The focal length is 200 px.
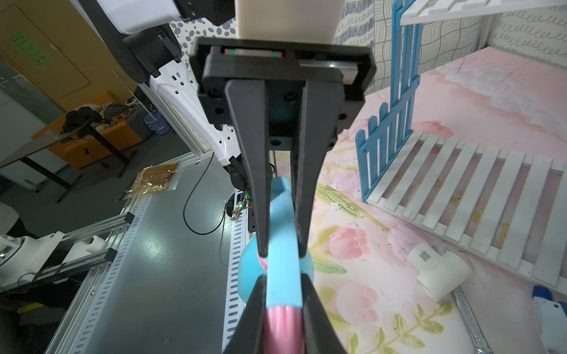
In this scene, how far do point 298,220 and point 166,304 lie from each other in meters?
0.489

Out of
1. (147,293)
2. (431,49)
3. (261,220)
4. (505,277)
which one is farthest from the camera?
(431,49)

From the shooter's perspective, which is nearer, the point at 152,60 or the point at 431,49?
the point at 152,60

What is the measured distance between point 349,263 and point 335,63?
1.099ft

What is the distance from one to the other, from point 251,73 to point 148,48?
0.334m

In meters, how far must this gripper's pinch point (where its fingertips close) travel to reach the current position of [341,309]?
0.288

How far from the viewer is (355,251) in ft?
1.200

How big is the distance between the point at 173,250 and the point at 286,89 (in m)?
0.556

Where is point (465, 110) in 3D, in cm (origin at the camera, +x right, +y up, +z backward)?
(44.6, 14.0, -47.8)

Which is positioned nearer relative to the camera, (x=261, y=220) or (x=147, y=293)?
(x=261, y=220)

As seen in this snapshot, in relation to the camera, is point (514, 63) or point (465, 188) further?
point (514, 63)

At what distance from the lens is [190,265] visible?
0.475 m

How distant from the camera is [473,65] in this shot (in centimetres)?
56.7

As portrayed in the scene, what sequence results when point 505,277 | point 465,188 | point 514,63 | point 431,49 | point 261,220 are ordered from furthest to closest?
point 431,49, point 514,63, point 465,188, point 505,277, point 261,220

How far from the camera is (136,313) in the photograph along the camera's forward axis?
44.3 cm

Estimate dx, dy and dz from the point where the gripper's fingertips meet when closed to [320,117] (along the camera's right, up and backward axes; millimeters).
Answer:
(19, 76, -2)

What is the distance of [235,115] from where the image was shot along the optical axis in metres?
0.094

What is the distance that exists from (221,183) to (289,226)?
0.563 meters

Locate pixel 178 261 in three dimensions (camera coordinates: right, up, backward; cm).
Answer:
(-25.3, -20.6, -49.2)

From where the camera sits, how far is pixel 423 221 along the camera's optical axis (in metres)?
0.339

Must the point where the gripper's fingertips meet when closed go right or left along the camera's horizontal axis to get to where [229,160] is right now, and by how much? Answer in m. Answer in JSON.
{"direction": "left", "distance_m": 0.108}

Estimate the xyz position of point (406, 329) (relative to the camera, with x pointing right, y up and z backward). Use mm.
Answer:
(176, -204, -278)

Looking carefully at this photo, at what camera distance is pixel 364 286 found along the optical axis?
0.326 meters

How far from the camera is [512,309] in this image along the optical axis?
0.835 feet

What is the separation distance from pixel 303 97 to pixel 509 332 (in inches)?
14.82

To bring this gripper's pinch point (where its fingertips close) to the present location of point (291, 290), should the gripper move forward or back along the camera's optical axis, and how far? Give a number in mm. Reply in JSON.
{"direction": "back", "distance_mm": 23}

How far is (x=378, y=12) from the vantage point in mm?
557
